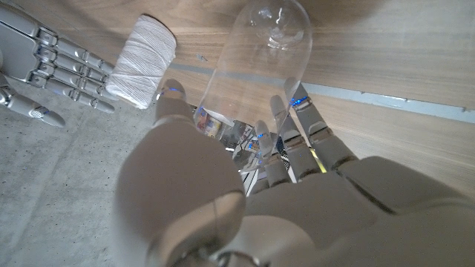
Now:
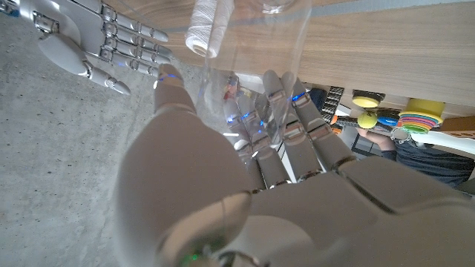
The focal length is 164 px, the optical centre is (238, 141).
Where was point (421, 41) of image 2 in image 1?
[359, 126]
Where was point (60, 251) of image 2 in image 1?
out of view
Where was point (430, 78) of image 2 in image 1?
[369, 153]
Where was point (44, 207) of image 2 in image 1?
out of view
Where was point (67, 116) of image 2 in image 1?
out of view
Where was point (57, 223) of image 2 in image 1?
out of view
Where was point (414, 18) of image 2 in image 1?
[351, 108]
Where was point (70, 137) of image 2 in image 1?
out of view
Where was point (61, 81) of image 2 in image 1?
out of view
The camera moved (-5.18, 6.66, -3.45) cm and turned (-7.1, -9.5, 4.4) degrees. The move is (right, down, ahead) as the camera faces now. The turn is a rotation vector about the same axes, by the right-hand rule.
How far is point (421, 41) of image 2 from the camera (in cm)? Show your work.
Match in image 1: (359, 126)
Lens distortion: small, but non-square pixels can throw off triangulation
Depth ≈ 22.0 cm
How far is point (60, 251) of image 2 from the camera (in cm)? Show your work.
Match in image 1: out of view, so can't triangulate
Depth ≈ 70.7 cm
